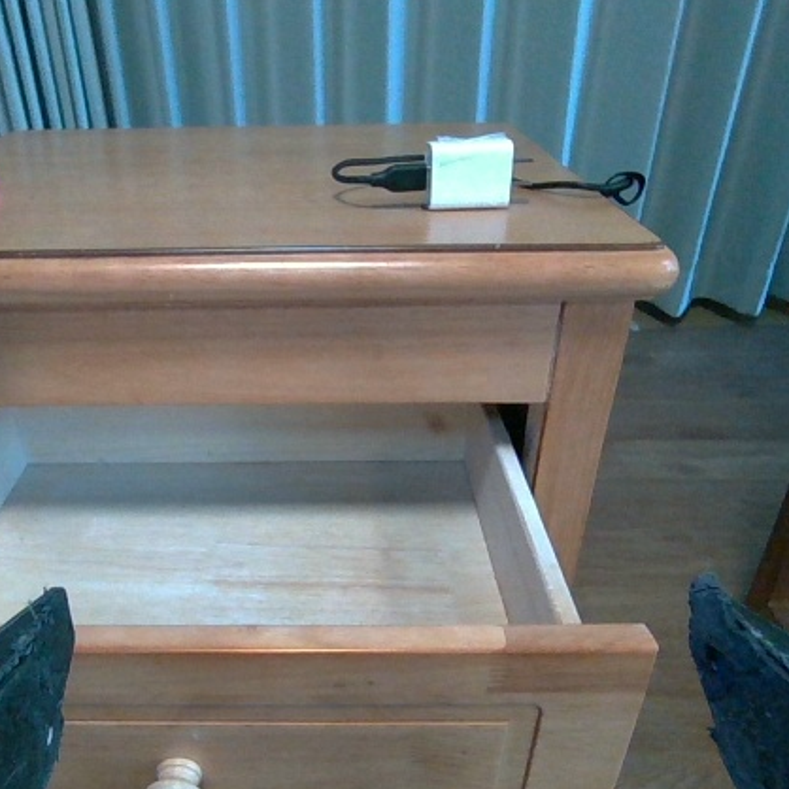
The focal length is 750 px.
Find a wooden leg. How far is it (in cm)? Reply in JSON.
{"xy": [567, 429], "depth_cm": 42.6}
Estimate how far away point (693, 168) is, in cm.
140.8
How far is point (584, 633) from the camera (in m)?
0.279
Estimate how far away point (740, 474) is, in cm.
104.0
